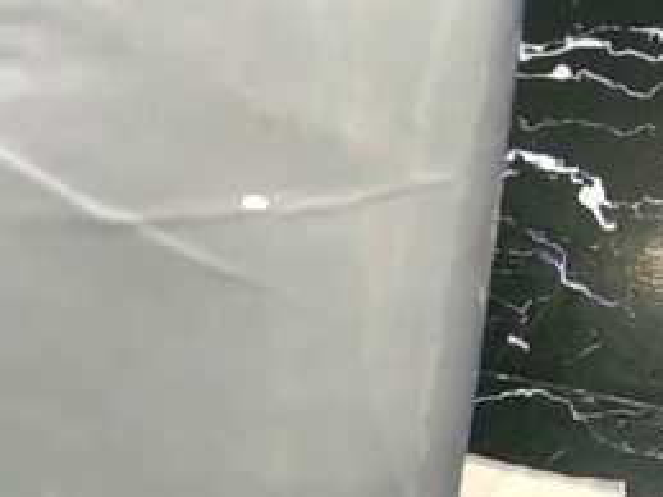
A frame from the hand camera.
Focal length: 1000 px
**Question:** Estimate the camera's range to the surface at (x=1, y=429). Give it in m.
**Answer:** ~0.075m

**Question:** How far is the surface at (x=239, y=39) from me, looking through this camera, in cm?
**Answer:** ~6.6cm

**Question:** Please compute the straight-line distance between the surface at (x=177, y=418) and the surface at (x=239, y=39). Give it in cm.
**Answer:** ~2.8cm

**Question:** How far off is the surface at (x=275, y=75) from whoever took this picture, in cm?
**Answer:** ~6.7cm

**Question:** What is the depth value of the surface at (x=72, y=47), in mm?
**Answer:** ~64mm

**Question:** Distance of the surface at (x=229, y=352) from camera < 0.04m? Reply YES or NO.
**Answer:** NO

